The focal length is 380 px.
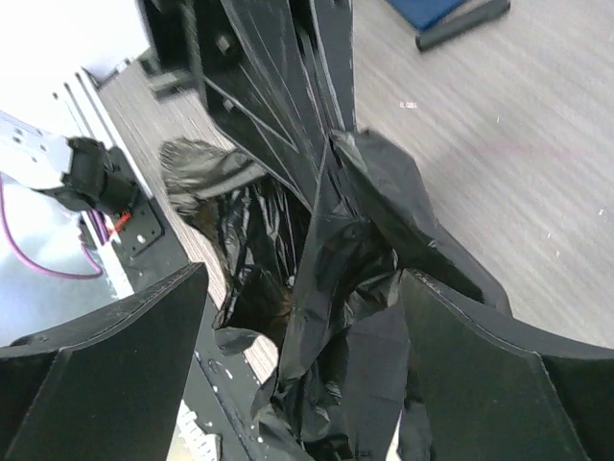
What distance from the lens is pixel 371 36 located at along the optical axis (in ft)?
1.774

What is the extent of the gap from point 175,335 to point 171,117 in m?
0.582

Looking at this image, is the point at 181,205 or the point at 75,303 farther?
the point at 75,303

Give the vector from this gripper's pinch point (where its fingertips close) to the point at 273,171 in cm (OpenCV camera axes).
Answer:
(-1.2, -4.2, 0.7)

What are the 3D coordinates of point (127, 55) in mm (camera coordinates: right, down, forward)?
(-339, -326, 695)

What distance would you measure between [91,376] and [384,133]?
479 millimetres

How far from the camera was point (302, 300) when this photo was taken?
140 millimetres

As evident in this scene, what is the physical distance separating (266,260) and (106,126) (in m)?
0.560

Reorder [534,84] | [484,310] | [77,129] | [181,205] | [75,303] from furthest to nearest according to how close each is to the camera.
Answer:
[77,129] → [75,303] → [534,84] → [181,205] → [484,310]

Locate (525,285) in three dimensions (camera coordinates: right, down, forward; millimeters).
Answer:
(239, 61, 411)

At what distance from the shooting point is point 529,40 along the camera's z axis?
1.545 feet

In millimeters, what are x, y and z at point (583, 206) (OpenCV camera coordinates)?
(305, -27, 411)

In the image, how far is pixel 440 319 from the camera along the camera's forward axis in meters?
0.105

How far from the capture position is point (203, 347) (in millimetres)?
509

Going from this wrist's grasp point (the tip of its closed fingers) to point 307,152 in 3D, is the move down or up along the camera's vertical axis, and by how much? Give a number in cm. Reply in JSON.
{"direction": "up", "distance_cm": 4.4}

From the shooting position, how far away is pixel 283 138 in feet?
0.457

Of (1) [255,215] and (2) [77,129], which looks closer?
(1) [255,215]

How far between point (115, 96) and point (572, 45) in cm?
70.7

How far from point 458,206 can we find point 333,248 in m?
0.359

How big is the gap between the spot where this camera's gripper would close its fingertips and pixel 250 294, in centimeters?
11.3

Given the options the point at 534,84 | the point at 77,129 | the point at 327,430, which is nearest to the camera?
the point at 327,430

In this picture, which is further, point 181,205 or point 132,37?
point 132,37

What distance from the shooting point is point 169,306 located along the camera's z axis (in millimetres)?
111

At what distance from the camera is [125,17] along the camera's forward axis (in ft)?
2.272

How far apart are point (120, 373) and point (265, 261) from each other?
17.4 cm

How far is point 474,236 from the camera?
0.439m

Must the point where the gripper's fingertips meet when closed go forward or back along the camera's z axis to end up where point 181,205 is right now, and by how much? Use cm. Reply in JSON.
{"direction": "forward", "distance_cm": 8.1}
